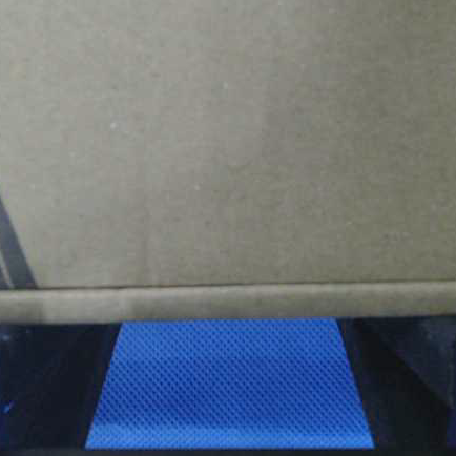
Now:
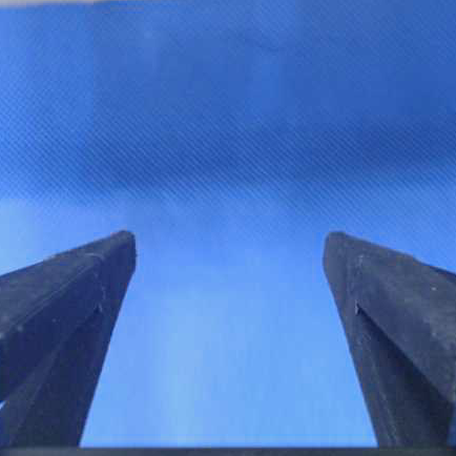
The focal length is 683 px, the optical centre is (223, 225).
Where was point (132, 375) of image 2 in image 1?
out of view
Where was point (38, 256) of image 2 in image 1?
out of view
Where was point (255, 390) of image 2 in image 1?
out of view
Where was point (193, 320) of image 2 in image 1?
out of view
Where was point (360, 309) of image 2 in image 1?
on the gripper
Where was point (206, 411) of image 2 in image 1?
out of view
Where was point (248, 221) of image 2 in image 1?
out of view
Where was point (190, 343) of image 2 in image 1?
out of view
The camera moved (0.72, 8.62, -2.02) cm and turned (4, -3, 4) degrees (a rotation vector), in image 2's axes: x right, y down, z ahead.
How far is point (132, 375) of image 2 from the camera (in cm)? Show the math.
In image 1: out of view, so can't triangulate
Depth ≈ 22.2 cm
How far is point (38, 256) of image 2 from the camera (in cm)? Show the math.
In image 1: out of view, so can't triangulate
Depth ≈ 21.6 cm
